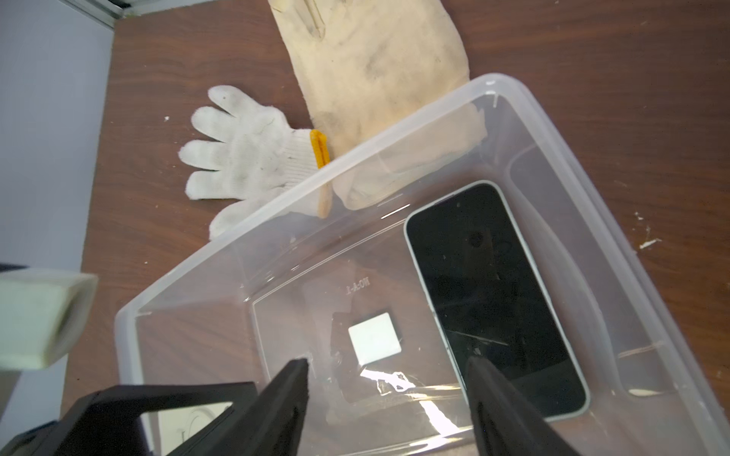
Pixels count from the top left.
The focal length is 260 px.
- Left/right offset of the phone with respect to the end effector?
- Right 8.3 cm.
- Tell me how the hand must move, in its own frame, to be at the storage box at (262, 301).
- Left 10.4 cm, down 8.3 cm, forward 12.9 cm.
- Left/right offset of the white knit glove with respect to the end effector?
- Left 10.9 cm.
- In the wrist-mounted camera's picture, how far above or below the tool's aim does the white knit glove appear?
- Up 3.3 cm.
